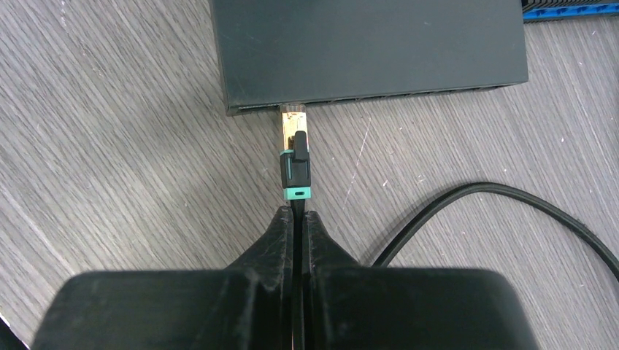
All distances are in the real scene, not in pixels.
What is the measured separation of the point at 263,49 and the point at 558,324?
25.7 cm

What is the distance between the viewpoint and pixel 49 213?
0.420 feet

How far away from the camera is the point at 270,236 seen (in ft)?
0.35

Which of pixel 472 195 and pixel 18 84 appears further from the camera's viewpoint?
pixel 472 195

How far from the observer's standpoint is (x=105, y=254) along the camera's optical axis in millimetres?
134

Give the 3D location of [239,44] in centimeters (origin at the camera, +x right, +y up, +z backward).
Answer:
(-2.6, 5.3, -12.4)

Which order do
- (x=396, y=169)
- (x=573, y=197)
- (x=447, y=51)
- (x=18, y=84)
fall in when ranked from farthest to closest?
(x=573, y=197) → (x=396, y=169) → (x=447, y=51) → (x=18, y=84)

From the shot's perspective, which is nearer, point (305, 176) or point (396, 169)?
point (305, 176)

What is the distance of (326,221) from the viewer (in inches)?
6.42

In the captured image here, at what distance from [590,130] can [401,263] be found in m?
0.17

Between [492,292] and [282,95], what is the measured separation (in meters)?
0.11

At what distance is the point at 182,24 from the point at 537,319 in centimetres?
27.3

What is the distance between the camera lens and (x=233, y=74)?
12.4 centimetres

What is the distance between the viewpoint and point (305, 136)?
13.2cm

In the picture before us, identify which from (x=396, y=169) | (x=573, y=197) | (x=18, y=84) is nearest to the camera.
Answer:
(x=18, y=84)

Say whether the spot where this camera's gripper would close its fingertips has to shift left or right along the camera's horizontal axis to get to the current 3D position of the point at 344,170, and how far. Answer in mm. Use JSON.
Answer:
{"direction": "right", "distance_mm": 23}

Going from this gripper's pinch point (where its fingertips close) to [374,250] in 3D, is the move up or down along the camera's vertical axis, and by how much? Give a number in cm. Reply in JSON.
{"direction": "down", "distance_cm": 2.1}

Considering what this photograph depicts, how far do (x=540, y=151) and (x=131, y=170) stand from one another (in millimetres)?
240

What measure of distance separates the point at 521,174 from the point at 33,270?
10.31 inches

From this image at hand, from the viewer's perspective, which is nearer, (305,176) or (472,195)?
(305,176)

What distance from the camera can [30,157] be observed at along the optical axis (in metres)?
0.13

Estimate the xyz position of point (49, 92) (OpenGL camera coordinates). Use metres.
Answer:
(-0.104, 0.035, -0.127)

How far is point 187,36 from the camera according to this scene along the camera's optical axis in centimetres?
14.2

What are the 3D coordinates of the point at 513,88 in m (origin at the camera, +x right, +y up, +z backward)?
(0.131, 0.057, -0.196)

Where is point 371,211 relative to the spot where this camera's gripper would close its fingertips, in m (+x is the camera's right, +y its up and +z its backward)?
(0.038, 0.000, -0.021)

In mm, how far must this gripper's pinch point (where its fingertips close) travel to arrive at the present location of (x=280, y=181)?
20

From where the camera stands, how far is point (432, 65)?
0.15 m
